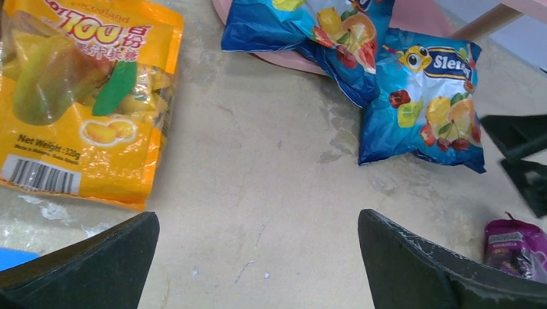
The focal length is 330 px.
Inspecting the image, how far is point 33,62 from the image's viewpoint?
0.710 feet

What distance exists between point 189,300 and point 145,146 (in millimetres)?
143

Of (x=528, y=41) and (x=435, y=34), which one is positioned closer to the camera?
(x=435, y=34)

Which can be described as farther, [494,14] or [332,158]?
[494,14]

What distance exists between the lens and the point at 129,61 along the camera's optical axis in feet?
0.84

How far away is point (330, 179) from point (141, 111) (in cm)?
22.1

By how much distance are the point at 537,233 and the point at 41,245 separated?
1.843 ft

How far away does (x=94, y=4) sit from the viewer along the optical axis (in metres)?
0.27

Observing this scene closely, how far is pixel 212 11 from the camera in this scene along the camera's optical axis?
37.0 centimetres

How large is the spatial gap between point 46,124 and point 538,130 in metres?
0.43

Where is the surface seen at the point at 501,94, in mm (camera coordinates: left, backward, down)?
(-422, -604, -111)

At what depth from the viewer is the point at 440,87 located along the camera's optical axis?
1.349 ft

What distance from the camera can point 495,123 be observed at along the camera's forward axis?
1.210ft

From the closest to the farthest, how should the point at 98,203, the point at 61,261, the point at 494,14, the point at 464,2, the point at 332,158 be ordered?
1. the point at 61,261
2. the point at 98,203
3. the point at 332,158
4. the point at 494,14
5. the point at 464,2

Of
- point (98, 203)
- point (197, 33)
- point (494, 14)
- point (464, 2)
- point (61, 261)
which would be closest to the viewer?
point (61, 261)

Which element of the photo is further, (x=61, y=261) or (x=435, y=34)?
(x=435, y=34)

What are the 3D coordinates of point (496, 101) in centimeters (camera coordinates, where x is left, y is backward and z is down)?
(-40.2, -58.9, -9.6)

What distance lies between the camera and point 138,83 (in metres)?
0.26

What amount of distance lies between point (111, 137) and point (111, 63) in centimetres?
6.3

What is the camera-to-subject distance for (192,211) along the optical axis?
305 millimetres

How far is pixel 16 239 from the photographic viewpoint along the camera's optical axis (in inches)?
9.57

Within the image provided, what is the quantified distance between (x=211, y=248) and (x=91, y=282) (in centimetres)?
21.8

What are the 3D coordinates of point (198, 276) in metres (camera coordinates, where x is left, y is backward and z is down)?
(0.067, -0.293, 0.109)
